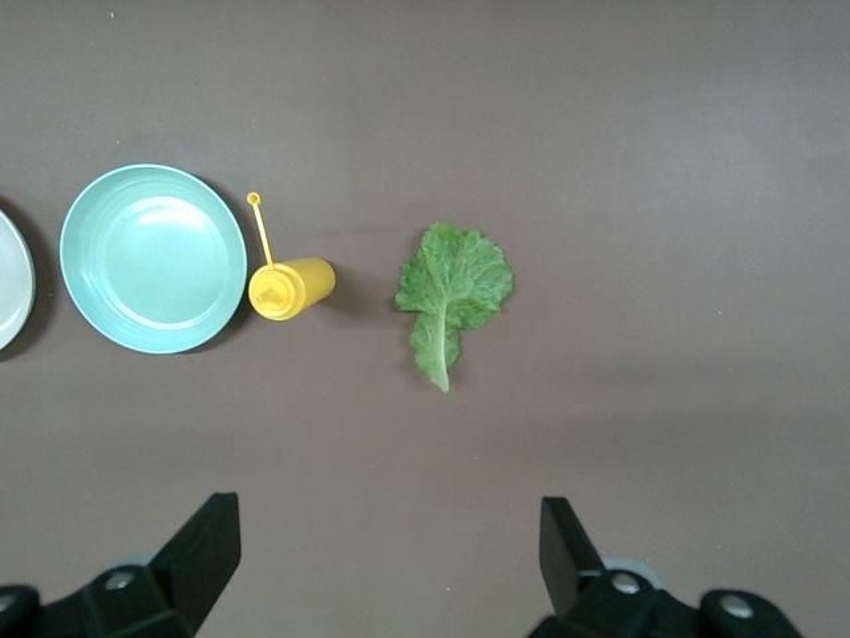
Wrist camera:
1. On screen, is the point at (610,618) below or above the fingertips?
The point at (610,618) appears below the fingertips in the picture.
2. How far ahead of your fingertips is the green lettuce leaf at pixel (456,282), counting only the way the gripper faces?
Roughly 0.389 m ahead of the tips.
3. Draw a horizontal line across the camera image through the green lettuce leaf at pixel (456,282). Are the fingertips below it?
Yes.
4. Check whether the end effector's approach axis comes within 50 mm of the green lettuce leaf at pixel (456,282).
No.
